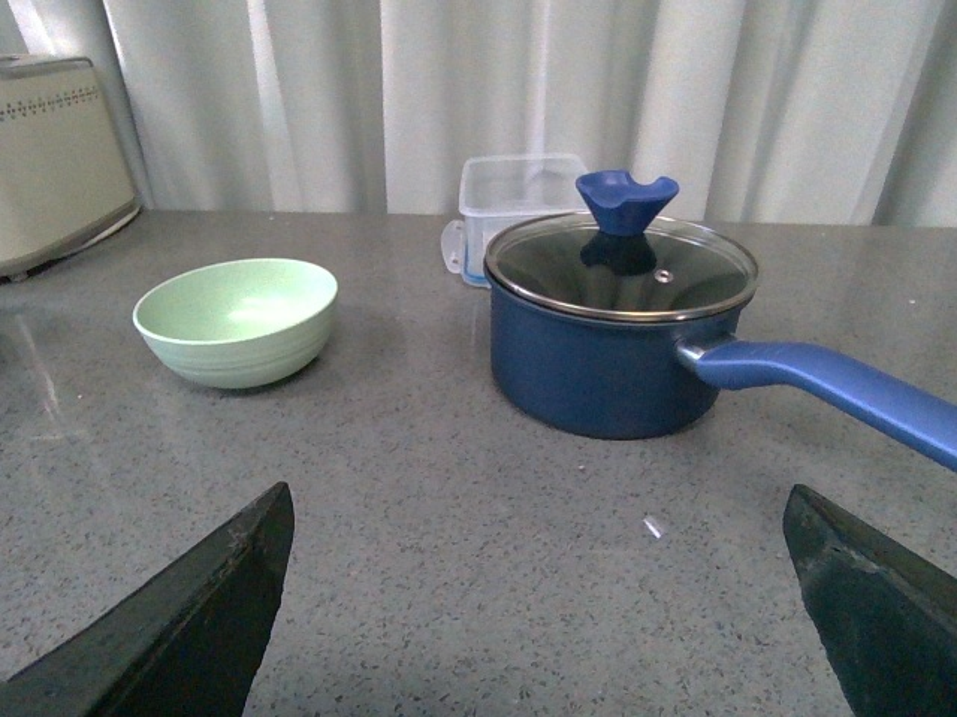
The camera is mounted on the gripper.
Query: If the gripper swept sideways toward the pot handle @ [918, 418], which of its sides, left or right, would the gripper reach first, as seen from the camera?
Result: left
Query: If a rail moved the gripper sideways until it reached the pot handle, would it carry the gripper right or left in the camera image?
Result: right
